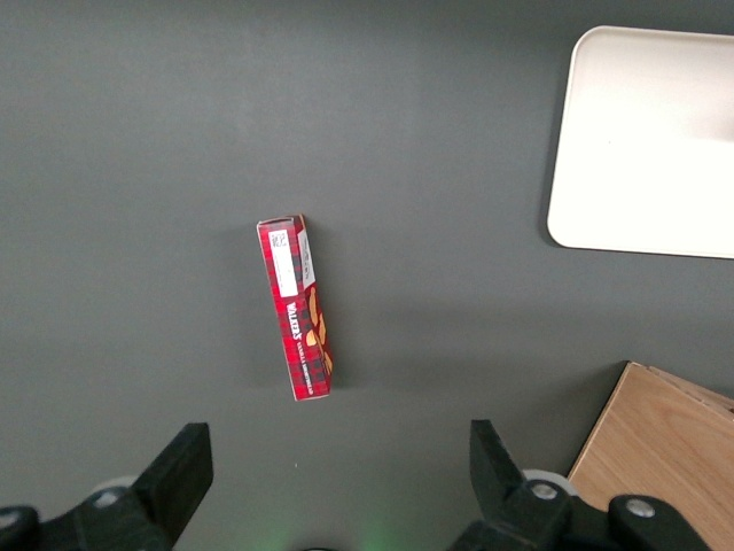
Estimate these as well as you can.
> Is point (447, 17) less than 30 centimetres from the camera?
no
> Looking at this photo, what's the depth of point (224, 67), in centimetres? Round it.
about 54 centimetres
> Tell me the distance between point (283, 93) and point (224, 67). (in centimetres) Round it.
about 8 centimetres
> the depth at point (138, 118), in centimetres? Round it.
about 55 centimetres
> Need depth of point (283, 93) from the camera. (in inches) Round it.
about 21 inches
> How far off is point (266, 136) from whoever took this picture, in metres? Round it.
about 0.56 metres
